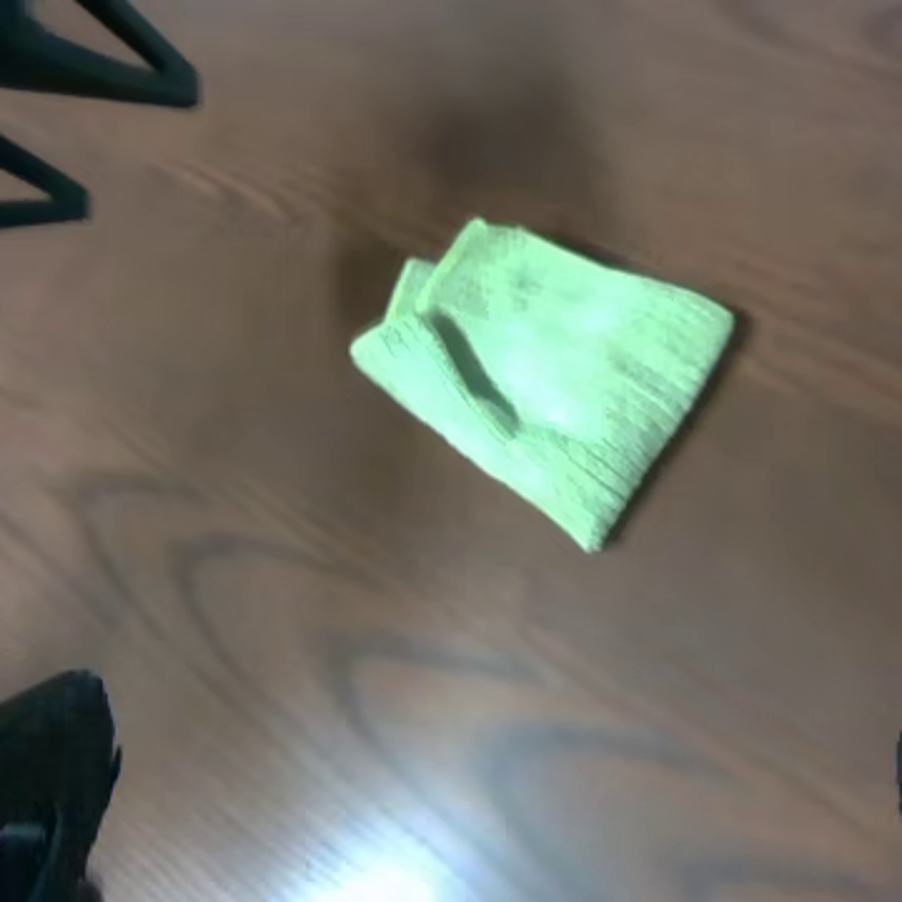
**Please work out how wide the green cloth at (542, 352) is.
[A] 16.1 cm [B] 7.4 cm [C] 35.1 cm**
A

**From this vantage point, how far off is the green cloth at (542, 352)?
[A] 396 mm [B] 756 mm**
A

